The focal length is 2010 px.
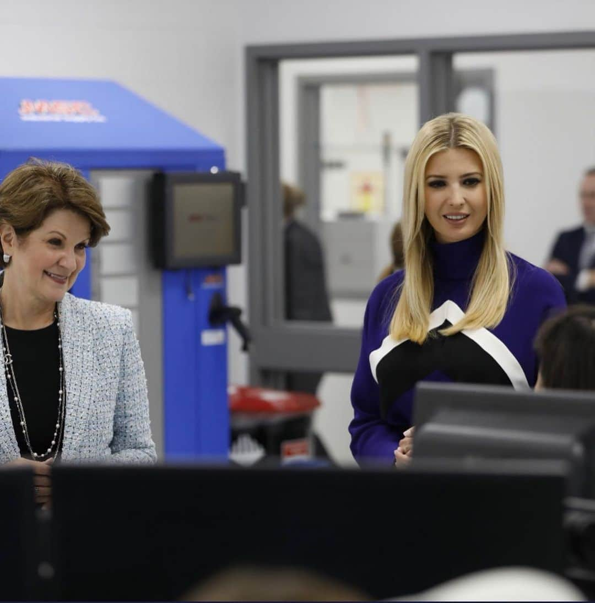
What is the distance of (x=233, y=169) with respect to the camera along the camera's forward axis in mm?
10164

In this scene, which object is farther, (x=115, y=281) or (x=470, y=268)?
(x=115, y=281)

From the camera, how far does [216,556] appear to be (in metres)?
1.85

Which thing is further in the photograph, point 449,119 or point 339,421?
point 339,421

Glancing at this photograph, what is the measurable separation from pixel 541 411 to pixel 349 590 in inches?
15.8

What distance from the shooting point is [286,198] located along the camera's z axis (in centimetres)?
1020

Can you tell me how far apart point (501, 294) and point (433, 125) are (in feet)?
1.22

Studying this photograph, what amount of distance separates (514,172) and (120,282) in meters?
2.92

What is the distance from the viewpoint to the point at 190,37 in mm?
9566

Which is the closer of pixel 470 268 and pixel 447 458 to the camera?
pixel 447 458

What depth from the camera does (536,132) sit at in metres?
9.45

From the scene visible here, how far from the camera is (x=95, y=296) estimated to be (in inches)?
275

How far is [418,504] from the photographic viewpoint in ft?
6.00

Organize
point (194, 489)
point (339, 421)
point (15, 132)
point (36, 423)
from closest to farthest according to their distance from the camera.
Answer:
point (194, 489) → point (36, 423) → point (15, 132) → point (339, 421)

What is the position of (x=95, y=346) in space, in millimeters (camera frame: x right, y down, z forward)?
(-378, 84, 3756)

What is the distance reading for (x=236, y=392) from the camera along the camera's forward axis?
9.16 metres

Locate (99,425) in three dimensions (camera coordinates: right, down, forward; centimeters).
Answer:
(-37, 23, 372)

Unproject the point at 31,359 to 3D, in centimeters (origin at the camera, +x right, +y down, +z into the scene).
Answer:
(-49, 11, 374)

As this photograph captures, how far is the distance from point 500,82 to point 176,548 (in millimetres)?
7818

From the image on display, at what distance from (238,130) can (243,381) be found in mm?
1276

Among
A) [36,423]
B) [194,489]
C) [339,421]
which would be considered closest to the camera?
[194,489]

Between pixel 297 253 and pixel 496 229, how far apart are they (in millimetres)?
6546

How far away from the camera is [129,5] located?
29.3 ft
